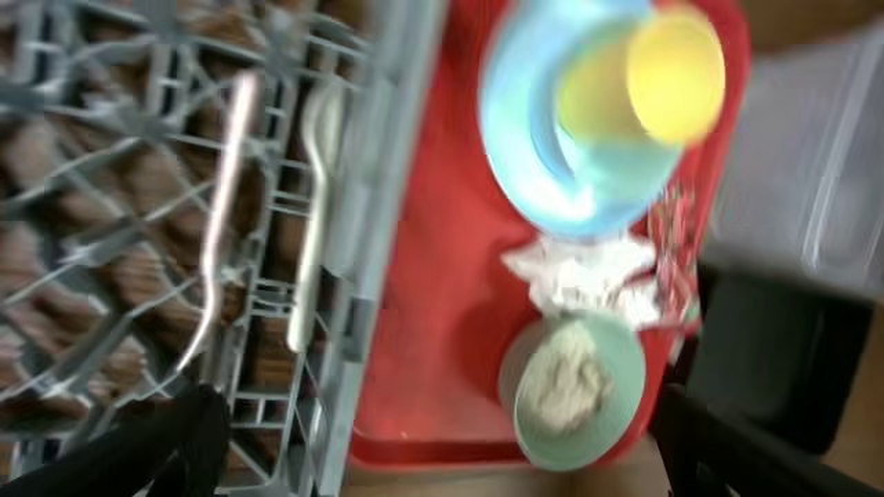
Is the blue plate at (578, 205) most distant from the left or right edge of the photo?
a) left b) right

a

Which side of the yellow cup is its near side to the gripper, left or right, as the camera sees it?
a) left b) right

a

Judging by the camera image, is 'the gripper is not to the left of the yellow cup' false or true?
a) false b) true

a

